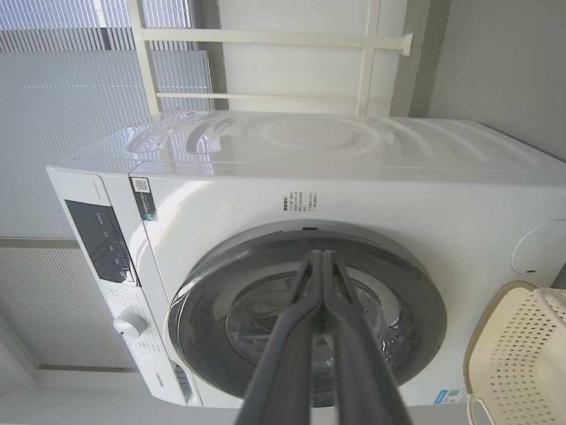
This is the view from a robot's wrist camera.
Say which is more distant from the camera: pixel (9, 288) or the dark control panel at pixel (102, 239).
Pixel (9, 288).
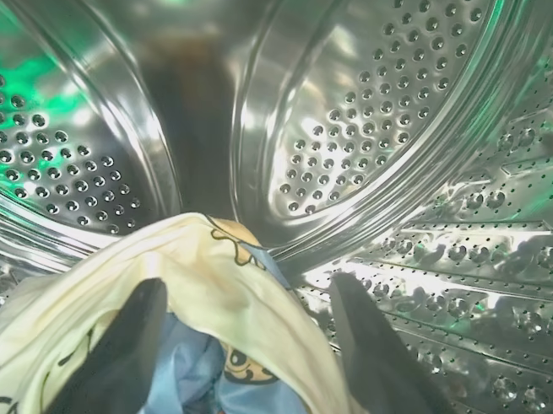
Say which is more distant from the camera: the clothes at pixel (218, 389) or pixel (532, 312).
Pixel (532, 312).
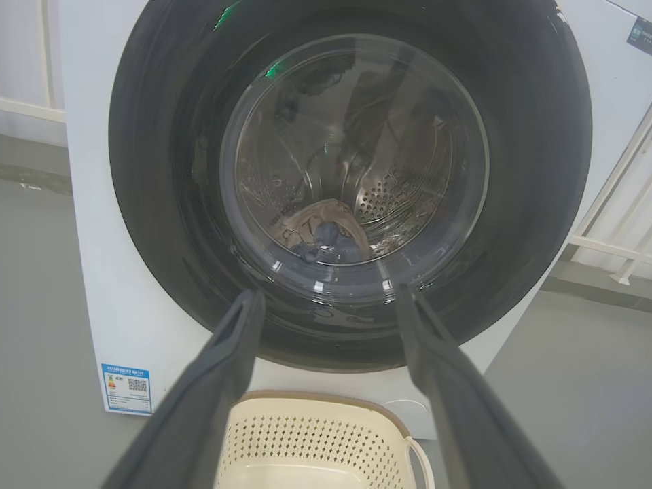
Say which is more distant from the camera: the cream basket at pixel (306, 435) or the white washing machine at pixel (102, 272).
The cream basket.
